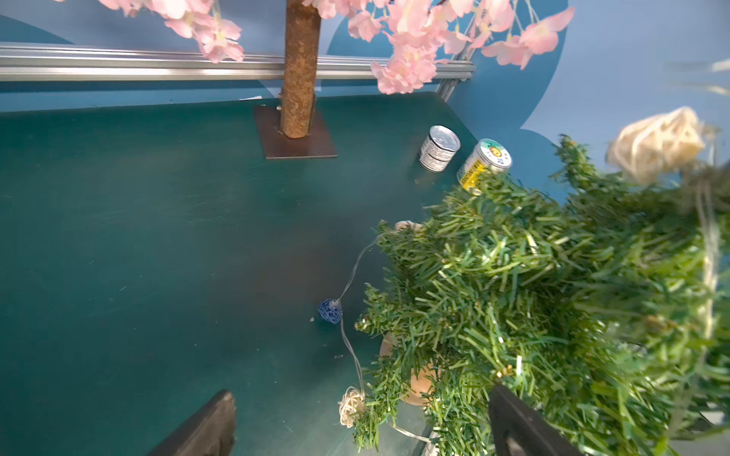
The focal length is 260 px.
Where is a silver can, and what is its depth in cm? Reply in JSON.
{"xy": [442, 144], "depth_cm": 54.7}
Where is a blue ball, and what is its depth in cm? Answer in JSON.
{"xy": [330, 309], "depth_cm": 36.1}
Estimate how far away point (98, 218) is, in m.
0.337
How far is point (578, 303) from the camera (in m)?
0.123
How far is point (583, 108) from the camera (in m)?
0.554
